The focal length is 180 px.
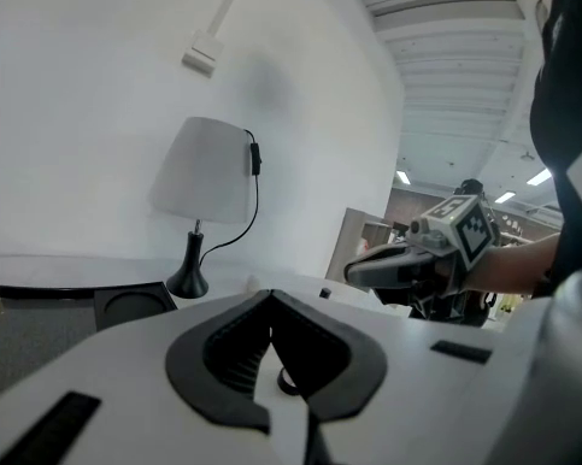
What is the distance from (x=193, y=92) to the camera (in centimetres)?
34.0

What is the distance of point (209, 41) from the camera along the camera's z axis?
0.273m

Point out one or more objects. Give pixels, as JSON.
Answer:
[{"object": "compact", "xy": [286, 381]}]

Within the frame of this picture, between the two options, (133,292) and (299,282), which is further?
(299,282)

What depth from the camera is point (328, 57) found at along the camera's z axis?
2.027 ft

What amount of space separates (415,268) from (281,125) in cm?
59.7

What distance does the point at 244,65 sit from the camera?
397 mm

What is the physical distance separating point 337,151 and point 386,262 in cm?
82.1

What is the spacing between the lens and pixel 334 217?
3.415ft

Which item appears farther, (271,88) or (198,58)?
(271,88)

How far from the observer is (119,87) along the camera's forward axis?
0.217 meters

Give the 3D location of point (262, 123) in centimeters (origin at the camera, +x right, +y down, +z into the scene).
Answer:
(-9.0, -35.5, 51.9)

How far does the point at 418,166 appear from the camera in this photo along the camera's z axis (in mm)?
3823

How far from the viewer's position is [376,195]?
1492 mm

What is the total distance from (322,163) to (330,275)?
0.718m

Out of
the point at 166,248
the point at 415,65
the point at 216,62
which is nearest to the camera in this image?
the point at 216,62

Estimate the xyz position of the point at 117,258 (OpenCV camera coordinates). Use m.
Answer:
(-0.437, 0.085, 0.349)

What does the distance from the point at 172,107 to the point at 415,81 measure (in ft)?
8.062
